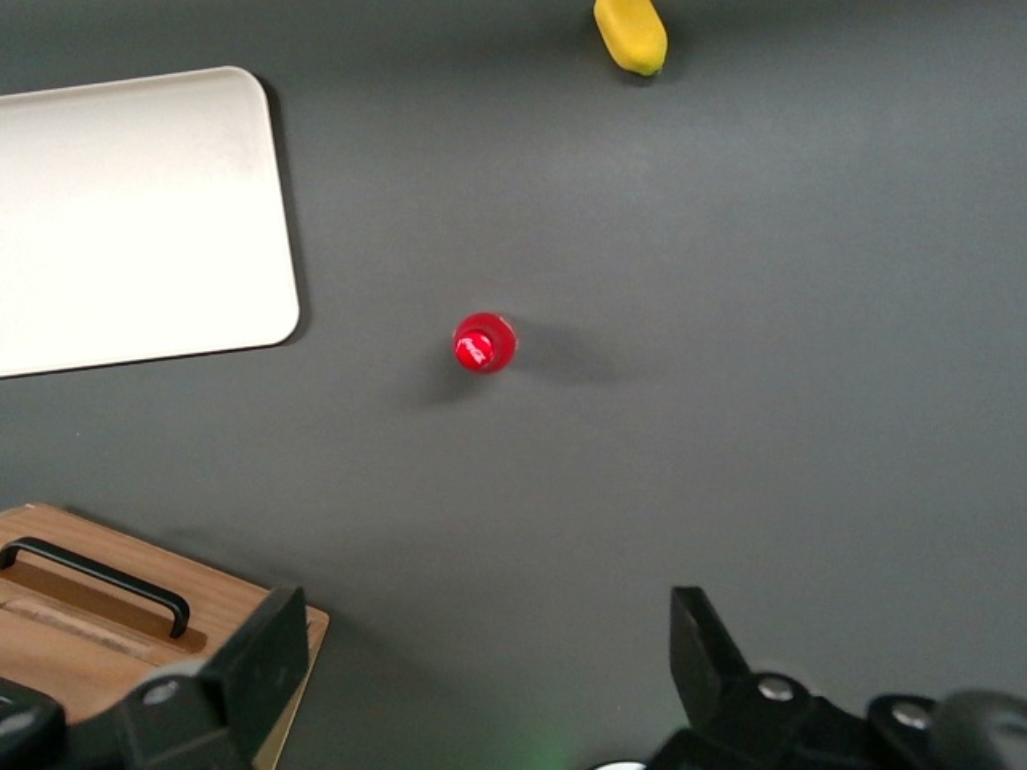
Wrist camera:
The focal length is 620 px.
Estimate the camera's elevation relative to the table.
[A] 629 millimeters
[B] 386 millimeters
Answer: A
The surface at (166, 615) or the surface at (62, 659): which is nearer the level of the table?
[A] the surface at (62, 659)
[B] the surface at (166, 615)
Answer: B
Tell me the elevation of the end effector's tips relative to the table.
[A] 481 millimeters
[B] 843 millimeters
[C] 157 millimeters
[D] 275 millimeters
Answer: A
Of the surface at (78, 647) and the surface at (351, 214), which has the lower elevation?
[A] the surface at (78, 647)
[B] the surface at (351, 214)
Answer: B
